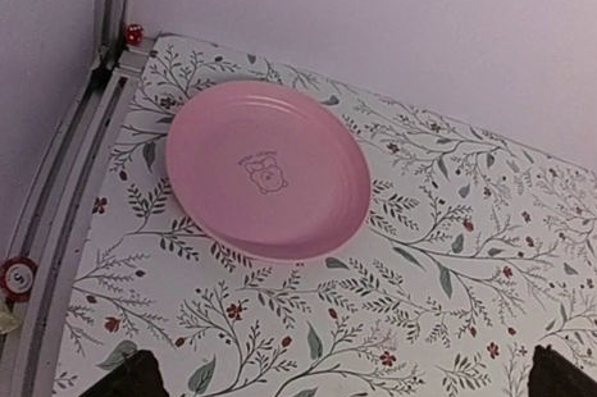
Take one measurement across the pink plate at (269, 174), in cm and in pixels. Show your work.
Real size ≈ 19.3 cm
Edges: (173, 124), (364, 219)
Size in pixels = √((364 - 173)² + (219 - 124)²) = 213 px
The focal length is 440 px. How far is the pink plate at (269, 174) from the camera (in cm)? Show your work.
Distance from the camera = focal length · real size / size in pixels = 440 · 19.3 / 213 = 39.9 cm
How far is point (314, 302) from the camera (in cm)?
35.6
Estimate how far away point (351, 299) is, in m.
0.37
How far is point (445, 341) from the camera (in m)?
0.39
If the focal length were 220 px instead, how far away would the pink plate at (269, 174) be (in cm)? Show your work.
Distance from the camera = focal length · real size / size in pixels = 220 · 19.3 / 213 = 19.9 cm
